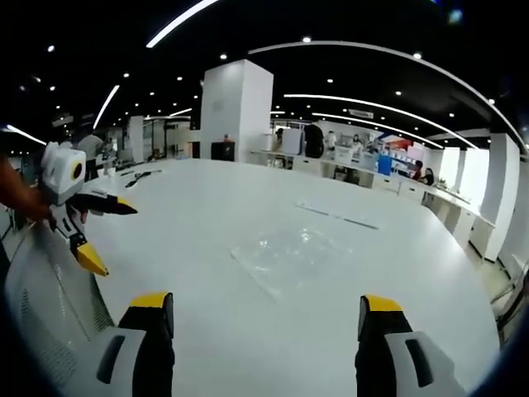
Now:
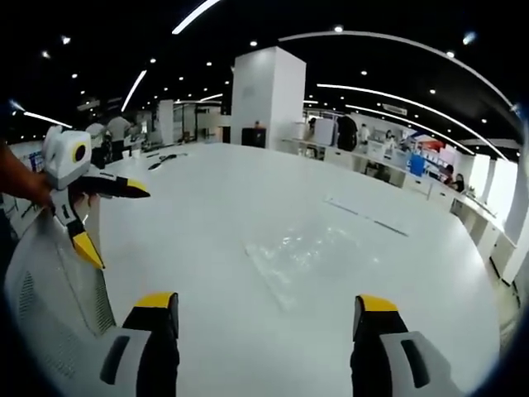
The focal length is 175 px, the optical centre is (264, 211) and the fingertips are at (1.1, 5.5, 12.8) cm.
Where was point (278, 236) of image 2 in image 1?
[258, 239]
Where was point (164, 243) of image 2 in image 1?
[155, 253]
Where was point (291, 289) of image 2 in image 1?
[278, 283]
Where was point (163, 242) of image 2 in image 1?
[153, 252]
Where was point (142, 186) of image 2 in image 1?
[129, 203]
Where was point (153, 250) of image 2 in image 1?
[144, 260]
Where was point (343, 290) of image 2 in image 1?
[327, 282]
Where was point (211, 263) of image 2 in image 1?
[200, 267]
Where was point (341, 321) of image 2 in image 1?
[330, 310]
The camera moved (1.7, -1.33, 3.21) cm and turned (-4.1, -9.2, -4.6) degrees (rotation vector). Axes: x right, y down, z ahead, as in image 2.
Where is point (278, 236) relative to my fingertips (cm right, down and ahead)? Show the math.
Match in image 1: (258, 239)
Lens distortion: small
With the camera's turn undone = (258, 239) rotated by (4.1, 9.2, 4.6) degrees = (284, 227)
Shift in y = 227 - 236 = -9 px, too small to triangulate
Estimated depth ≈ 35.0 cm
Right of the camera = (x - centre x) · depth / focal length = (278 - 264) · 35.0 / 175 = 2.8 cm
Down from the camera = (y - centre y) · depth / focal length = (236 - 211) · 35.0 / 175 = 5.0 cm
Offset = (right, down, depth) - fingertips = (2.8, 5.0, 35.0) - (1.1, 5.5, 12.8) = (1.7, -0.5, 22.2) cm
Between the fingers? no
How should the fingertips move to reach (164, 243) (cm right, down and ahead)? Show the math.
Match in image 1: (155, 253)
Lens distortion: too large to triangulate
Estimated depth ≈ 29.4 cm
Right of the camera ≈ -19.3 cm
Down from the camera ≈ 6.1 cm
Offset = (right, down, depth) - fingertips = (-19.3, 6.1, 29.4) - (1.1, 5.5, 12.8) = (-20.4, 0.6, 16.6) cm
Between the fingers? no
